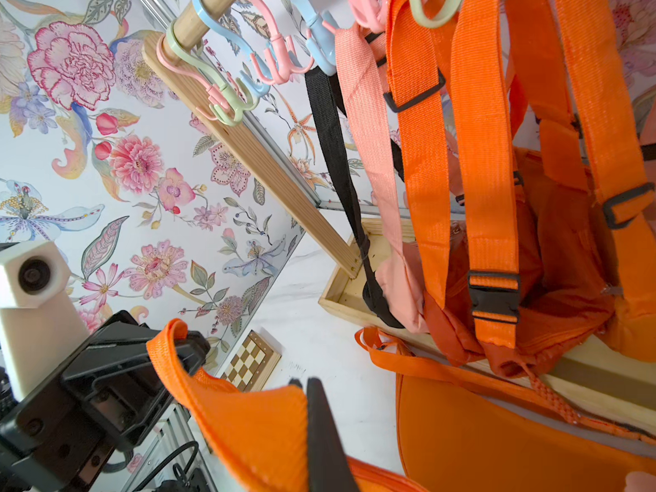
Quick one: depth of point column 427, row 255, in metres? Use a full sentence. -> From the viewpoint of this photo, point column 427, row 255 is 0.318 m away.
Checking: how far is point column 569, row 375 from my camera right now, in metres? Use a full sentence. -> Point column 569, row 375 appears at a camera distance of 0.409 m.
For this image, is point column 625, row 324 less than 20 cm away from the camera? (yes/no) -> No.
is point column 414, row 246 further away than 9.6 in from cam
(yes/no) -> Yes.
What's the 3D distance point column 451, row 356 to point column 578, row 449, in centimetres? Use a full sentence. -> A string stretched from point column 451, row 356 to point column 578, row 449 would measure 15.4 cm.
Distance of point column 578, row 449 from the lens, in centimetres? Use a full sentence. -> The range from the camera to point column 578, row 449 is 36.1 cm.
